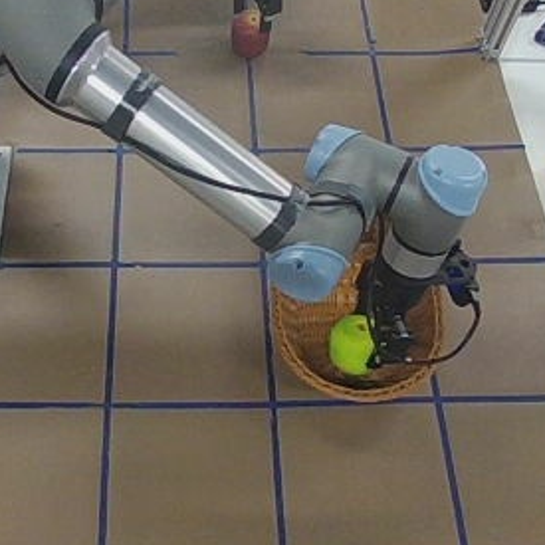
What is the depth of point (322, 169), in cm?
84.3
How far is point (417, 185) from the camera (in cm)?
81.3
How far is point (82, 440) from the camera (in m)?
1.039
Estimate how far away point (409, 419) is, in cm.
105.2
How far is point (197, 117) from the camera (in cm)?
75.7
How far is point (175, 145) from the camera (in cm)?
74.9
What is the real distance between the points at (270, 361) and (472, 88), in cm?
69.7
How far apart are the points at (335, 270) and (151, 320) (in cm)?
42.4
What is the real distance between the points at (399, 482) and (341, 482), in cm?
7.9
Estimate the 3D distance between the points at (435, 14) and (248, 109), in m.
0.467
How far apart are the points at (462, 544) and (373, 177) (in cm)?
50.6
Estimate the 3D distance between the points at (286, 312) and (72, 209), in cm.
41.6
